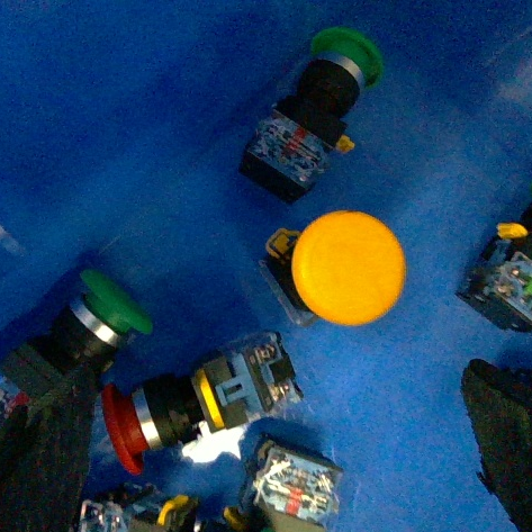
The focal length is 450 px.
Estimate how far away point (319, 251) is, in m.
0.144
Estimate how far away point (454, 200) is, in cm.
23.7
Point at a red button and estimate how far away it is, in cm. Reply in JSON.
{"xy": [164, 414], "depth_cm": 17.4}
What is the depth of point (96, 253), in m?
0.202
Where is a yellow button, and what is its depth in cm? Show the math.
Location: (348, 267)
Endpoints: (291, 268), (406, 268)
Size in the image = 406 - 291 = 115 px
Physical size: about 3.7 cm
Distance from the camera = focal length * physical size / size in the image = 450 * 3.7 / 115 = 14.5 cm
